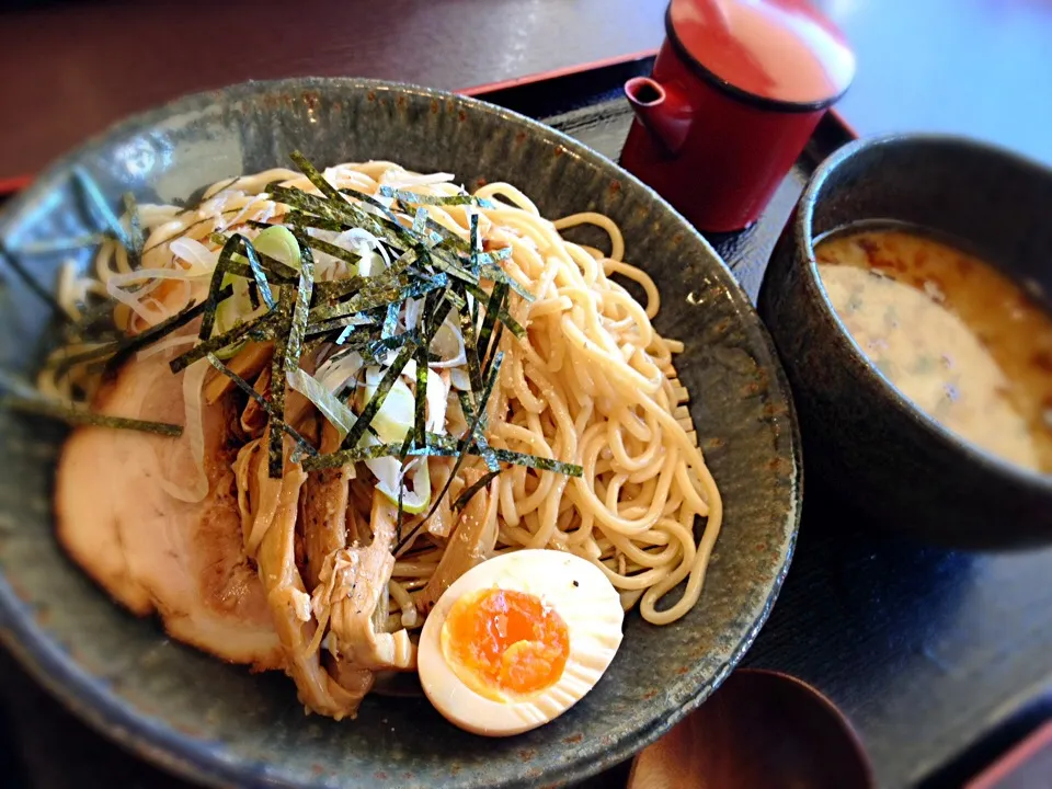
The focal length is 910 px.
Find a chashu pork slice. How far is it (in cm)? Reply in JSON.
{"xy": [164, 524], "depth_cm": 22.8}
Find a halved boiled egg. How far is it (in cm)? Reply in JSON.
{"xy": [518, 640], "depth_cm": 22.8}
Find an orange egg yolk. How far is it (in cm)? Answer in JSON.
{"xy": [505, 642], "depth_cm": 22.7}
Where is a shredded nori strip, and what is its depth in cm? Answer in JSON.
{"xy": [287, 350], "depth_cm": 22.5}
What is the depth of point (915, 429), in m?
0.23
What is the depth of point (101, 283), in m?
0.24
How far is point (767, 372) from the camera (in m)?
0.28
